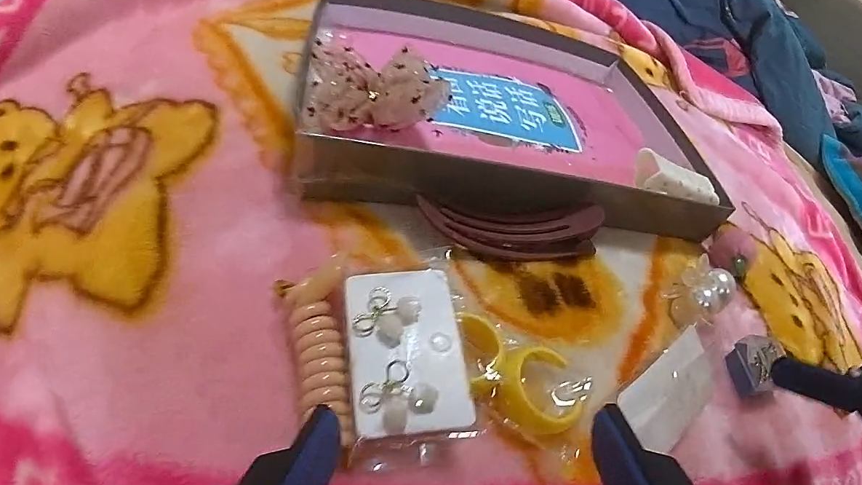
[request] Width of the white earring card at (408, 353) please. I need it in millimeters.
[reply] 40 mm wide.
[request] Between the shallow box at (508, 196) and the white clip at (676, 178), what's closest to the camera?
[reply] I'd say the shallow box.
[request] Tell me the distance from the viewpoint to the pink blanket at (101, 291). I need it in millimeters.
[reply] I'd estimate 134 mm.
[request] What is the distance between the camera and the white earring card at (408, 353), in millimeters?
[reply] Looks like 155 mm.
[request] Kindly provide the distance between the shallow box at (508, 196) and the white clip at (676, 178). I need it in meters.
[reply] About 0.133 m.
